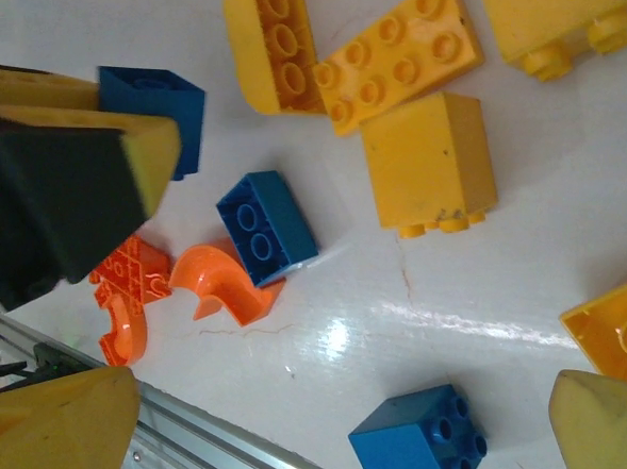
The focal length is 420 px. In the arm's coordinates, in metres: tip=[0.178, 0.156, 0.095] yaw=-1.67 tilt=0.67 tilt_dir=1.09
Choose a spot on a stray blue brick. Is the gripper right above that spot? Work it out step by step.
Stray blue brick: pixel (419, 446)
Where the gripper would land: (475, 286)
Error right in the picture ≈ -0.005 m
Error up in the picture ≈ -0.056 m
Picture right, in the arm's axes = (cos(yaw), sin(yaw)) = (cos(-1.67), sin(-1.67)) = (-0.099, -0.995)
Picture up, in the arm's axes = (-sin(yaw), cos(yaw)) = (0.995, -0.099)
Move = error right × picture right + error up × picture up = -0.005 × (-0.099, -0.995) + (-0.056) × (0.995, -0.099) = (-0.055, 0.011) m
Target = tip + move = (0.178, 0.156) + (-0.055, 0.011) = (0.123, 0.167) m
Length of the move = √((-0.055)² + 0.011²) = 0.056 m
Lined up (within 0.02 m)? 0.056 ≥ 0.02, so no
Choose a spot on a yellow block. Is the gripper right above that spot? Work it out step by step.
Yellow block: pixel (427, 151)
Where the gripper would land: (475, 286)
Error right in the picture ≈ -0.008 m
Error up in the picture ≈ 0.050 m
Picture right, in the arm's axes = (cos(yaw), sin(yaw)) = (cos(-1.67), sin(-1.67)) = (-0.099, -0.995)
Picture up, in the arm's axes = (-sin(yaw), cos(yaw)) = (0.995, -0.099)
Move = error right × picture right + error up × picture up = -0.008 × (-0.099, -0.995) + 0.050 × (0.995, -0.099) = (0.051, 0.003) m
Target = tip + move = (0.178, 0.156) + (0.051, 0.003) = (0.229, 0.159) m
Length of the move = √(0.051² + 0.003²) = 0.051 m
Lined up (within 0.02 m)? 0.051 ≥ 0.02, so no
